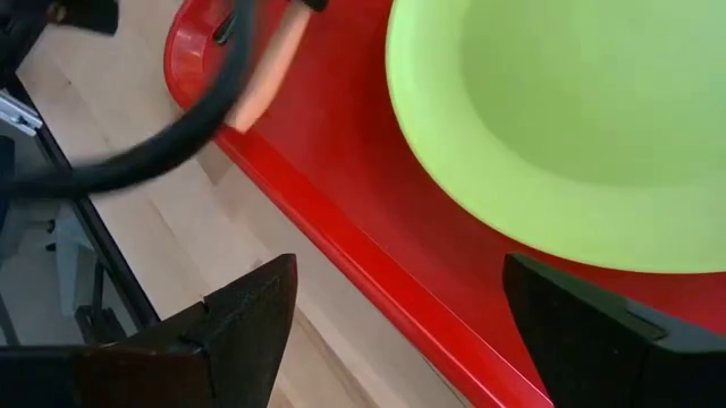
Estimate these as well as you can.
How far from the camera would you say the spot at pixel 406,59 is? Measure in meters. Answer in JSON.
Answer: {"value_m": 0.223}
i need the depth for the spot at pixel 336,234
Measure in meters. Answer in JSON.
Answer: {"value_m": 0.209}
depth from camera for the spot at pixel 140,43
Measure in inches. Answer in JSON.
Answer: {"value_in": 13.8}
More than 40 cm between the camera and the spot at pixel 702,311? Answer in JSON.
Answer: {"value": false}
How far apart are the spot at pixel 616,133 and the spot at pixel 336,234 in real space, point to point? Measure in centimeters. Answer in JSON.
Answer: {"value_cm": 15.1}
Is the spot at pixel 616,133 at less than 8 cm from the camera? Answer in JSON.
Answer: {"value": false}
